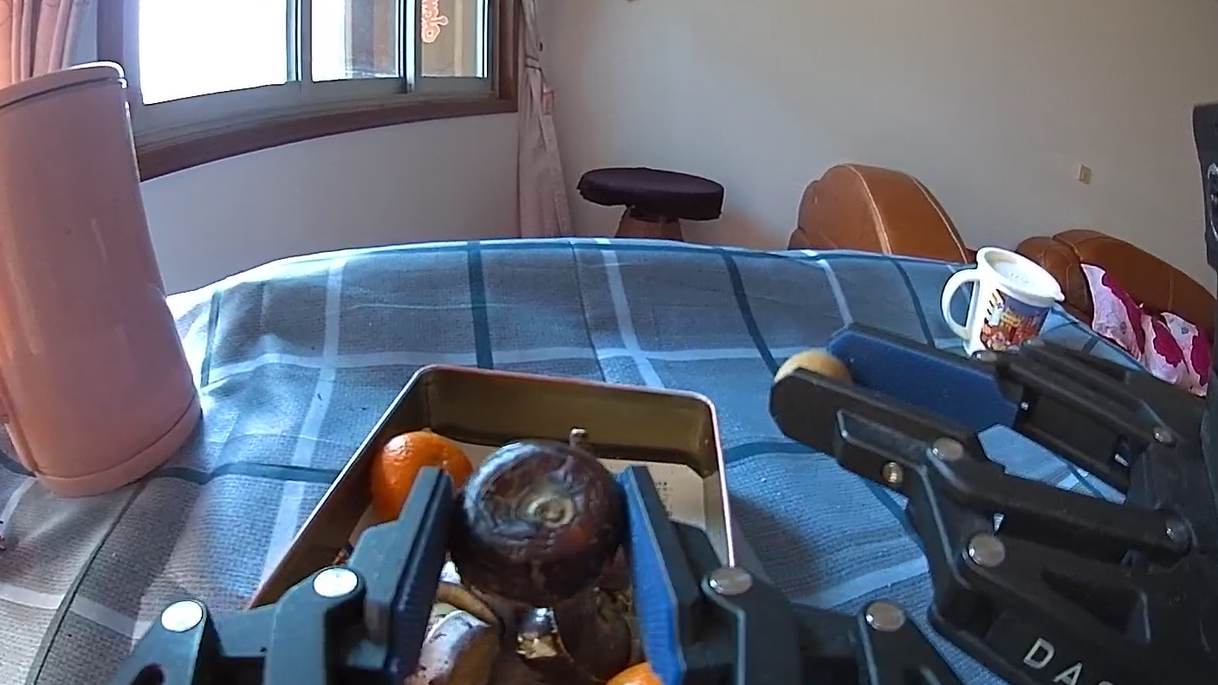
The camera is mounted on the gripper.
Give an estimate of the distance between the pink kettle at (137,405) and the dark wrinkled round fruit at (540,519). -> Close to 10.4 inches.
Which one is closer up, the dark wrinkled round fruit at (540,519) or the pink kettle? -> The closer one is the dark wrinkled round fruit.
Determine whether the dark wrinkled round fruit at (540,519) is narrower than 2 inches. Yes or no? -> yes
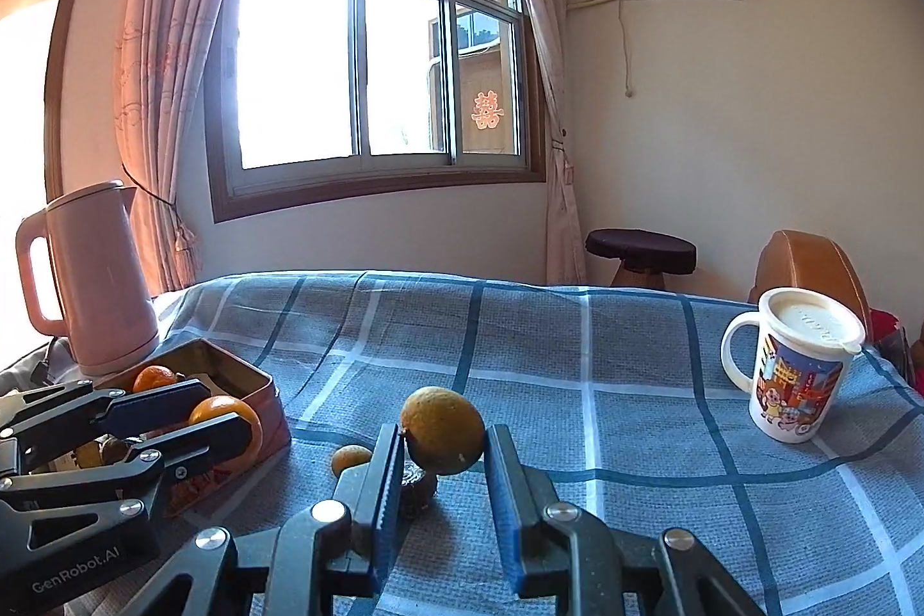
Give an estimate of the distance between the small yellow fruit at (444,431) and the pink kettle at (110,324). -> Close to 18.8 inches.
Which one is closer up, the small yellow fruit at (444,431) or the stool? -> The closer one is the small yellow fruit.
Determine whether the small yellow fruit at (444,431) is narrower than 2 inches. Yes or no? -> yes
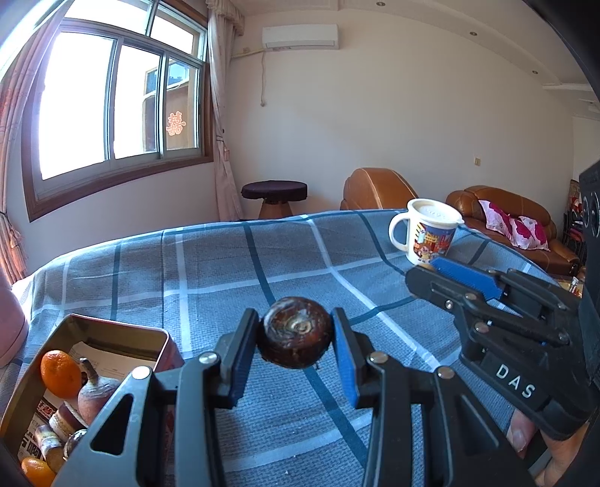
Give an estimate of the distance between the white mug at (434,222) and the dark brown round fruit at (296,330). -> Close to 11.6 inches.
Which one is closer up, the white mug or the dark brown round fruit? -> The closer one is the dark brown round fruit.
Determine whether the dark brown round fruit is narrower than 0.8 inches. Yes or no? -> no
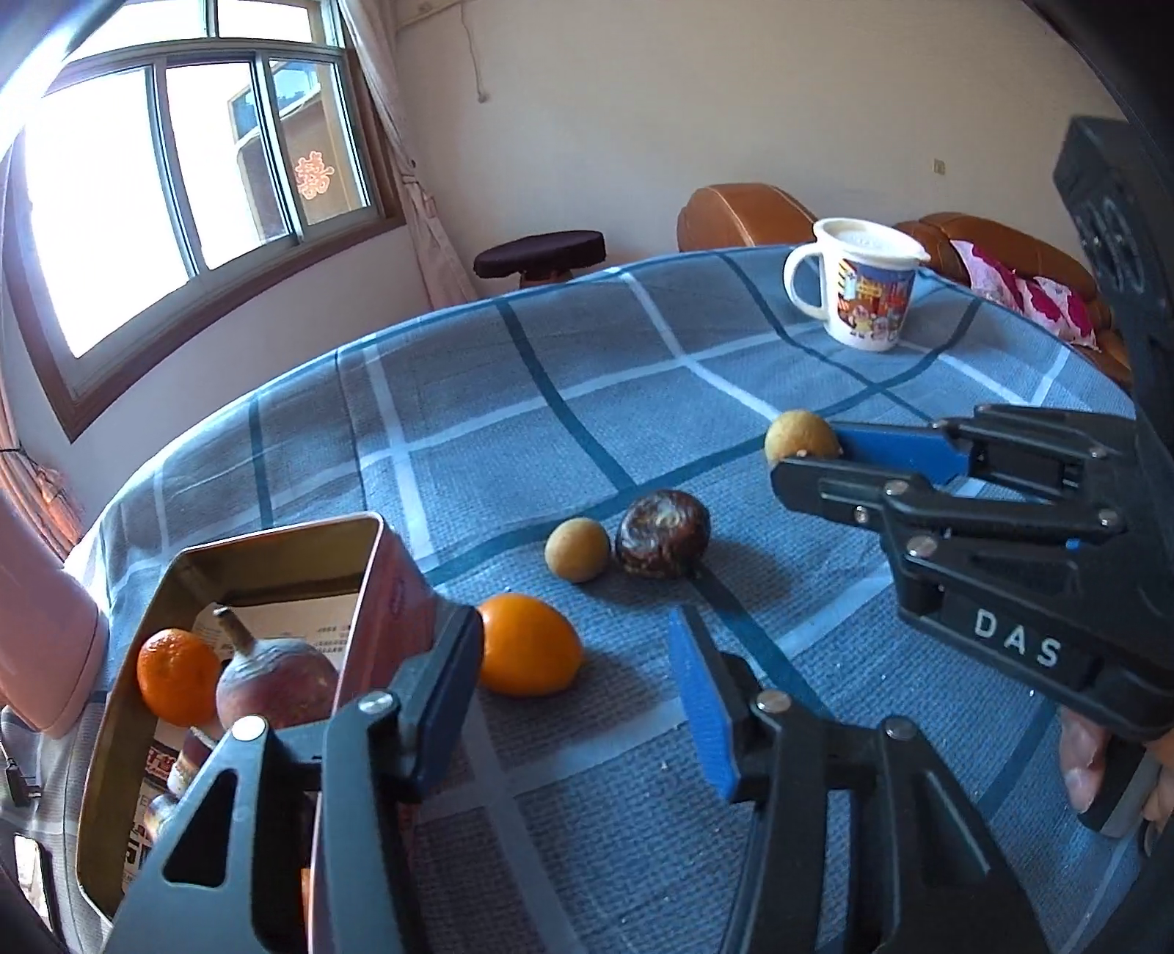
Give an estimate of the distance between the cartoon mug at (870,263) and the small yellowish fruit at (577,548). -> Close to 11.9 inches.
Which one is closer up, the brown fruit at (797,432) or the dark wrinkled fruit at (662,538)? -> The closer one is the brown fruit.
